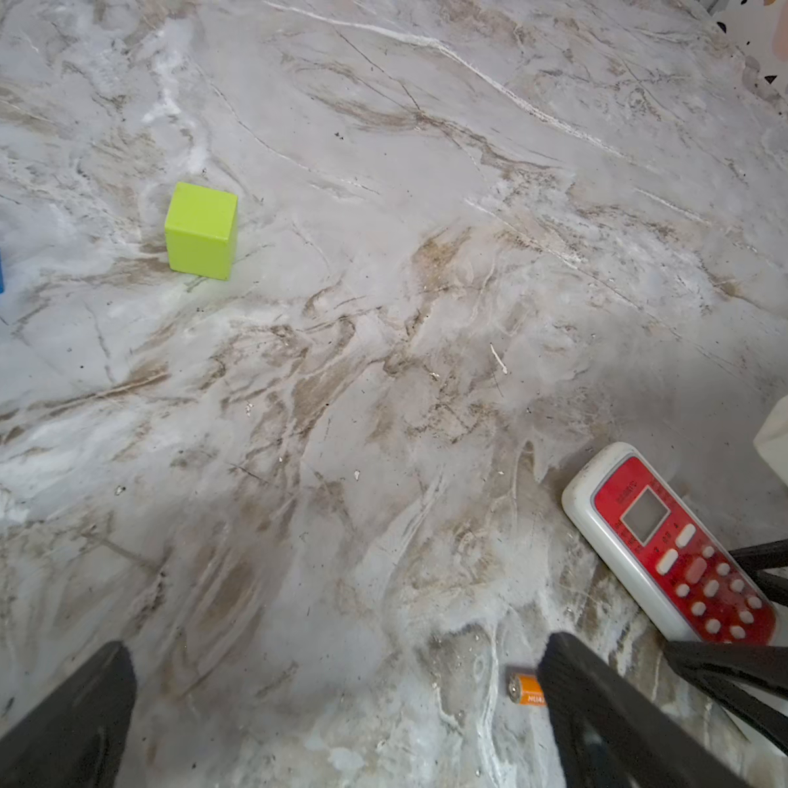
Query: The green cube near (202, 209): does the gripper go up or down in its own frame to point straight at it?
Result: It's up in the gripper's frame.
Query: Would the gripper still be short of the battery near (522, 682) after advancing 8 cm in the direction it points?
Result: No
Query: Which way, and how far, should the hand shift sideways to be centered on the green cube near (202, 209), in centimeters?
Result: 6.2 cm to the left, roughly.
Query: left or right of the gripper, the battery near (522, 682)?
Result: It's right for the battery near (522, 682).
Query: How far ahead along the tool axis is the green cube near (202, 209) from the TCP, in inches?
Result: The green cube near (202, 209): 6.8 in.
